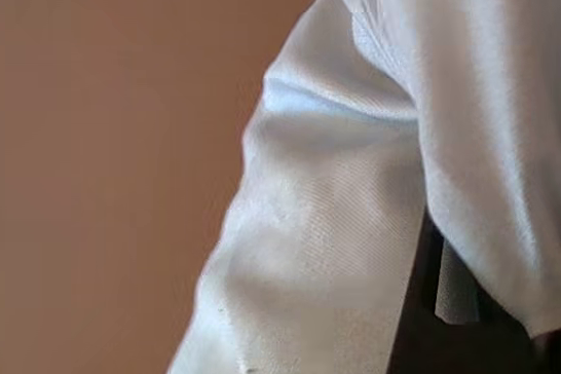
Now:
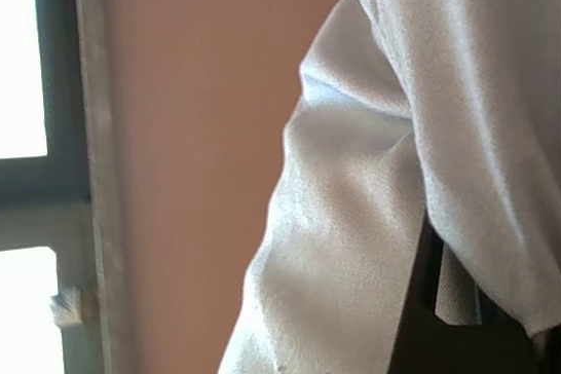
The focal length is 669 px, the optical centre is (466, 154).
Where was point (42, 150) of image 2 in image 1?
out of view
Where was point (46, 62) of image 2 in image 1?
out of view
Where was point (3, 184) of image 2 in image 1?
out of view
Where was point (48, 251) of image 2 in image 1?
out of view
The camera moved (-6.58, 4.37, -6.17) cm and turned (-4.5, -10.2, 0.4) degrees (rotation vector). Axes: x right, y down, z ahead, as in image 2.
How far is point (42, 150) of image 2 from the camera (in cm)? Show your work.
Match in image 1: out of view, so can't triangulate
Estimated depth ≈ 115.2 cm
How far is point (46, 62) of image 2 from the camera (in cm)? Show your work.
Match in image 1: out of view, so can't triangulate
Estimated depth ≈ 115.6 cm
